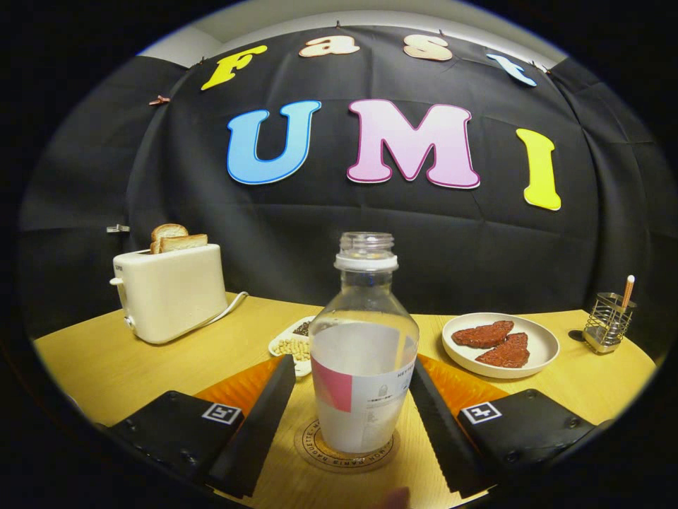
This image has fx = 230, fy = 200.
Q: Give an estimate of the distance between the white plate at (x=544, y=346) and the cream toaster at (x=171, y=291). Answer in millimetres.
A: 614 millimeters.
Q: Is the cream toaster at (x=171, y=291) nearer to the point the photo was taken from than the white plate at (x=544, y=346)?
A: No.
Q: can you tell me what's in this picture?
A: a gripper is reaching around an open plastic bottle on a wooden table, with a toaster holding bread, a plate of reddish-brown meat-like pieces and a wire holder nearby, in front of a black cloth with colourful letters spelling "fast umi".
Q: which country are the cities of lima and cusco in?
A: they're both in peru.
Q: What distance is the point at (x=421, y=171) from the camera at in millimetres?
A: 511 millimeters.
